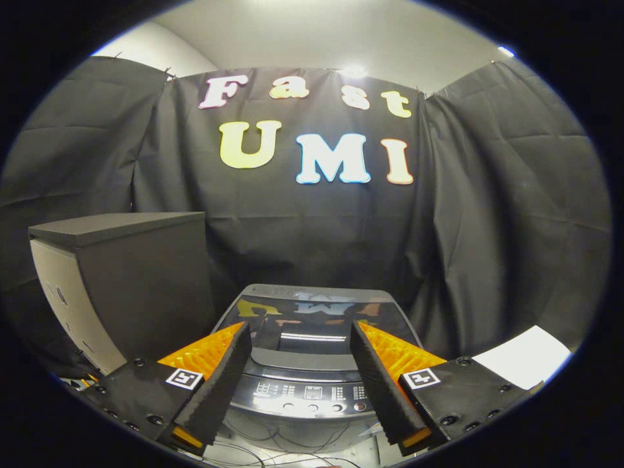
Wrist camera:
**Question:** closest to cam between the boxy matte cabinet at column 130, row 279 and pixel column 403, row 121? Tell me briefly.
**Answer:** It looks like the boxy matte cabinet at column 130, row 279 is nearer.

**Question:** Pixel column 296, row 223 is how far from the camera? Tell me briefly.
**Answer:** The depth is 995 mm.

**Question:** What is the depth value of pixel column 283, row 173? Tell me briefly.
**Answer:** I'd estimate 997 mm.

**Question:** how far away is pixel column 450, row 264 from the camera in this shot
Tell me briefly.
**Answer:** It's about 832 mm away.

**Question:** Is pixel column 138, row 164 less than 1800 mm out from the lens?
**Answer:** yes

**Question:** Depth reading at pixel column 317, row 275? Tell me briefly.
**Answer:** About 1008 mm.

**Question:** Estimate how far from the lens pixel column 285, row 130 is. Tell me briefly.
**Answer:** Approximately 999 mm.

